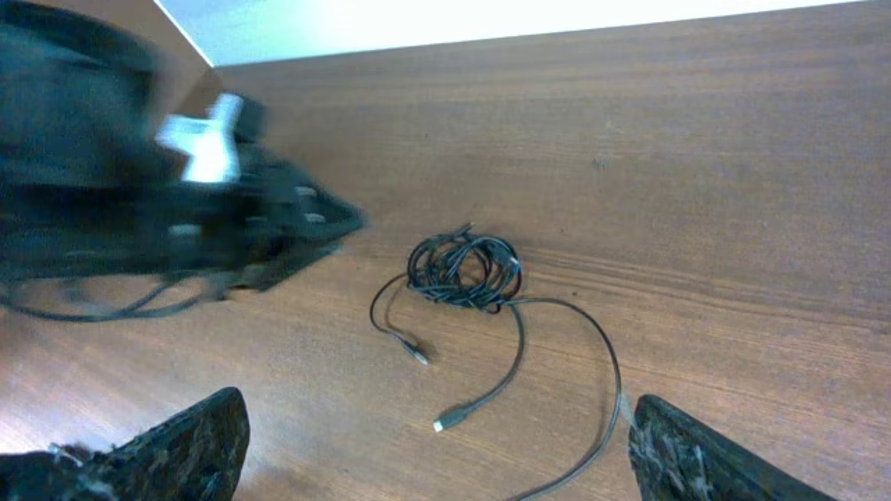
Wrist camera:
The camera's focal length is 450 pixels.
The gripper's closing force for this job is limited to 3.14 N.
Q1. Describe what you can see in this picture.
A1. A tangled black cable with loose ends lies on a brown wood-grain surface. A blurry dark mechanical object comes in from the left, and two dark gripper fingers show at the bottom edge. A pale area is visible along the top.

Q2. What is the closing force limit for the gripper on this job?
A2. The gripper's closing force is limited to 3.14 N.

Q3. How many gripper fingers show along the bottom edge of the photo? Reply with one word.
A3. Two

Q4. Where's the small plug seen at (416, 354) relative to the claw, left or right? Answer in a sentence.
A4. I'd say left.

